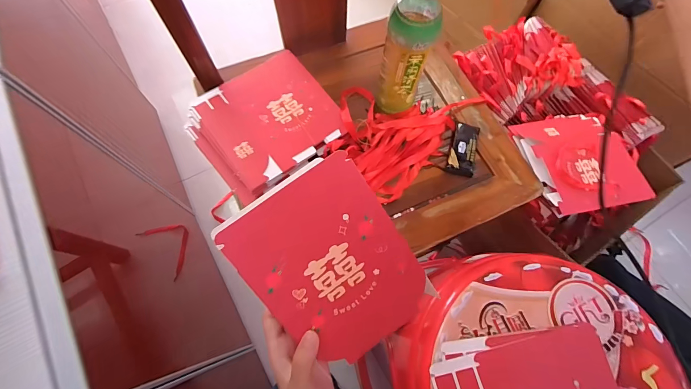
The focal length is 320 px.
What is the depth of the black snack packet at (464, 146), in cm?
49.3
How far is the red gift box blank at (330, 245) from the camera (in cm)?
27.8
